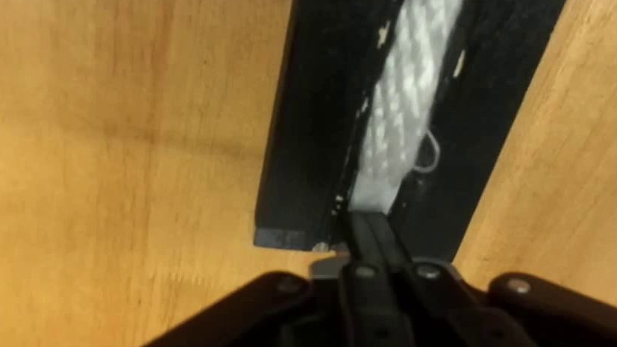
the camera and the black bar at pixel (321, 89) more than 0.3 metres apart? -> no
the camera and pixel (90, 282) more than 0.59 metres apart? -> no
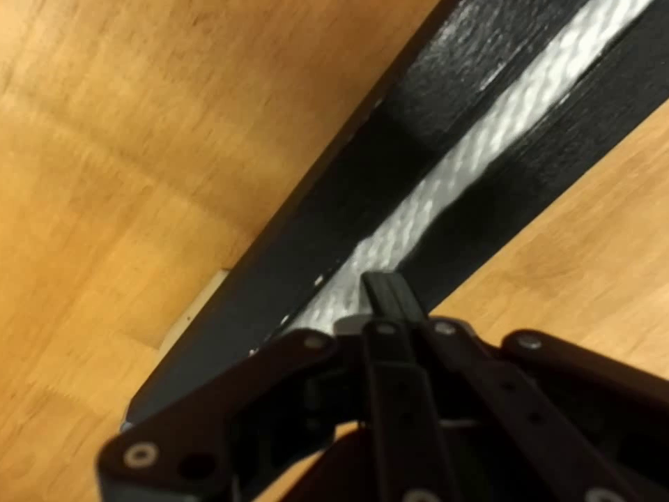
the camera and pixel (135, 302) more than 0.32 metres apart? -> no
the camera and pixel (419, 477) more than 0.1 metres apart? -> no
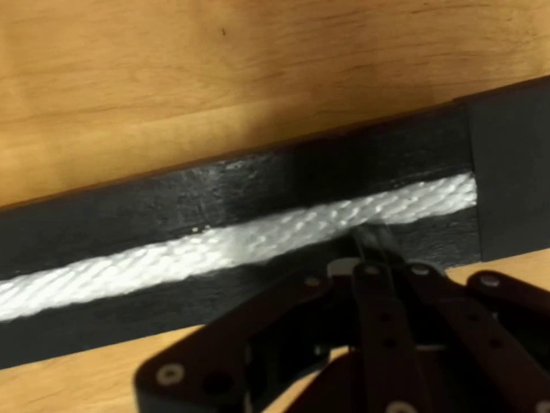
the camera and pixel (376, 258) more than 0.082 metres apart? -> yes
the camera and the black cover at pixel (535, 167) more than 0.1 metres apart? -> yes
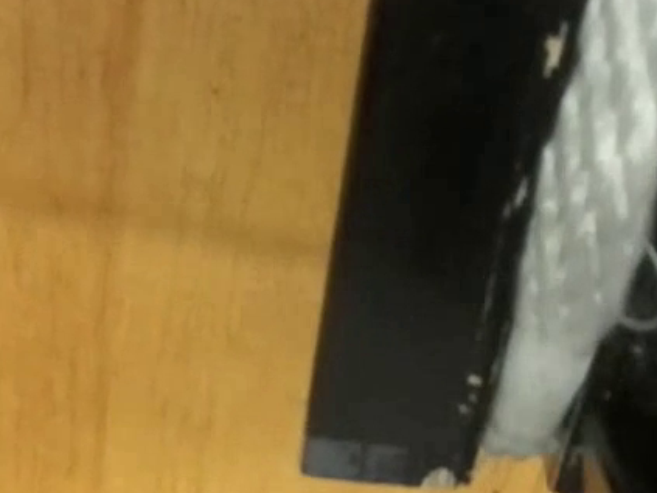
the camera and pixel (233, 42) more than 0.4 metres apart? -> no
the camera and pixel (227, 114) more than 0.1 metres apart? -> yes
